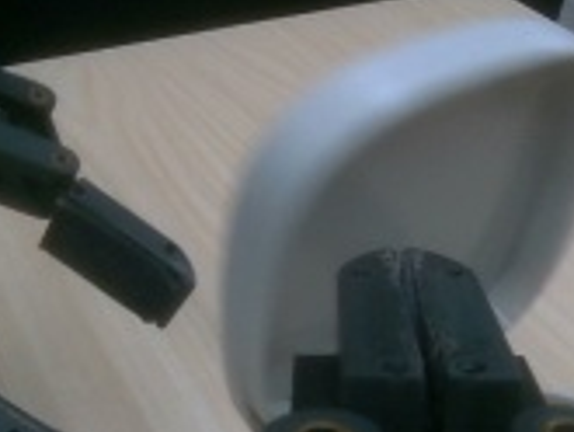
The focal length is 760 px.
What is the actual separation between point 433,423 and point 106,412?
0.696 feet

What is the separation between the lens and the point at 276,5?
1.005m

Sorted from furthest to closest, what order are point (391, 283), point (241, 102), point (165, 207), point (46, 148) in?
point (241, 102) → point (165, 207) → point (46, 148) → point (391, 283)

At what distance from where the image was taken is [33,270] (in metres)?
0.324

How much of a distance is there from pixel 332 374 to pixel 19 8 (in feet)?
2.707

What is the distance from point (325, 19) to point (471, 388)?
1.588 feet

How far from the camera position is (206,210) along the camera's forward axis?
0.361 meters

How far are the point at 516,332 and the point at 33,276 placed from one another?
7.97 inches

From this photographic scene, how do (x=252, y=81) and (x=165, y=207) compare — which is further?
(x=252, y=81)

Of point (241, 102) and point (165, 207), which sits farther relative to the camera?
point (241, 102)

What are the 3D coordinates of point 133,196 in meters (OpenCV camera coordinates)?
(-0.072, -0.009, 0.367)

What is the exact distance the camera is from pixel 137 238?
0.195 meters

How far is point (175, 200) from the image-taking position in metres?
0.366

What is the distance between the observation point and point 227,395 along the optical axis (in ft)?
0.910

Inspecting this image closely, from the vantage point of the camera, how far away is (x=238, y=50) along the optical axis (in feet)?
1.604

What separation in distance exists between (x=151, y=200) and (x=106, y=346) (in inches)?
3.63

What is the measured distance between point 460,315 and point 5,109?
0.500 ft

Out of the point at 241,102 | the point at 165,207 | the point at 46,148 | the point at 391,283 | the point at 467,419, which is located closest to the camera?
the point at 467,419

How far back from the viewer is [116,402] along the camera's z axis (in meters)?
0.272

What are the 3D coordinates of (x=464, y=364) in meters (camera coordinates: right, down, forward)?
(0.019, 0.016, 0.078)

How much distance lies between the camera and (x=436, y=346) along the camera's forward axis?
0.082m

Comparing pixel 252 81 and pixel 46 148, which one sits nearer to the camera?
pixel 46 148

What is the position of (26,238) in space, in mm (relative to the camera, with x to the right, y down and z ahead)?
(-114, 10, 339)
